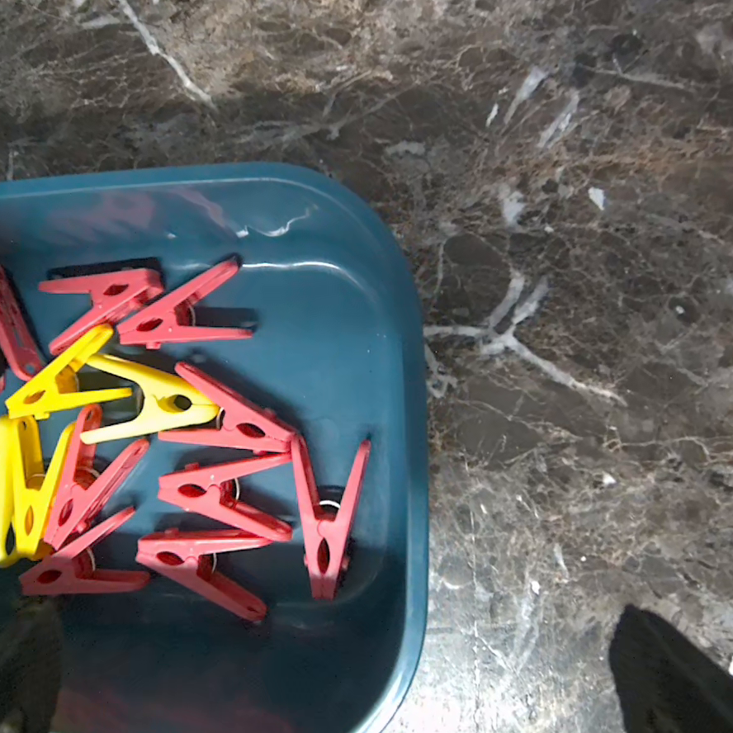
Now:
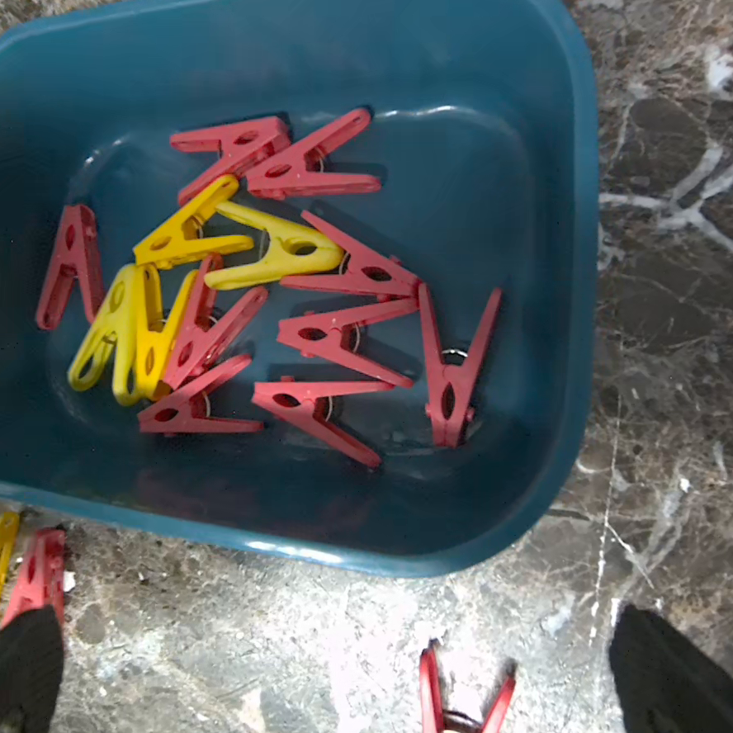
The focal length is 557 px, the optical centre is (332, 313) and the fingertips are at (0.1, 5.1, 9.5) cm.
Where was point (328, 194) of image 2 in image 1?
[202, 342]
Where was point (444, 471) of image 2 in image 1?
[326, 622]
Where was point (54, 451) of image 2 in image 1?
out of view
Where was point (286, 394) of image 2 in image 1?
[170, 553]
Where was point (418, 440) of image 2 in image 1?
[300, 584]
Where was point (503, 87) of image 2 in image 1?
[351, 251]
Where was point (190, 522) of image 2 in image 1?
out of view
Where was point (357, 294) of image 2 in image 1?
[234, 449]
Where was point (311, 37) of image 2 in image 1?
[166, 212]
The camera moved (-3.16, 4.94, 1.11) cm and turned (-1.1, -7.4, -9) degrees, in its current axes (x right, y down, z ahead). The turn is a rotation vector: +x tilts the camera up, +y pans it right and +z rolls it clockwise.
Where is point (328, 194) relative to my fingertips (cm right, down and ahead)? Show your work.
Same point in image 1: (202, 342)
Lens distortion: small
Without the rotation = (202, 342) rotated by (1.1, 7.4, 9) degrees = (274, 316)
Parallax in y = 316 - 194 = 122 px
Pixels from centre = 316 - 313 = 3 px
Depth = (focal length · move down - pixels from centre · move ahead) / parallax = (557 · 4.94 - 3 · 1.11) / 122 = (2751.58 - 3.33) / 122 = 2748.25 / 122 = 22.5 cm
Right of the camera ≈ -0.1 cm
Down from the camera ≈ -4.5 cm
Offset = (right, down, depth) - fingertips = (-0.1, -4.5, 22.5) - (0.1, 5.1, 9.5) = (-0.2, -9.6, 13.0) cm
Is that point where the fingertips would close? no
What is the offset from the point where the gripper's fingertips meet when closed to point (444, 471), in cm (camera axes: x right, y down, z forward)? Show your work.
Same point in image 1: (326, 622)
Lens distortion: small, but non-square pixels can throw off triangulation
Depth by eye ≈ 19.9 cm
Right of the camera ≈ 4.0 cm
Down from the camera ≈ 5.3 cm
Offset = (right, down, depth) - fingertips = (4.0, 5.3, 19.9) - (0.1, 5.1, 9.5) = (3.9, 0.2, 10.4) cm
Is that point where the fingertips would close? no
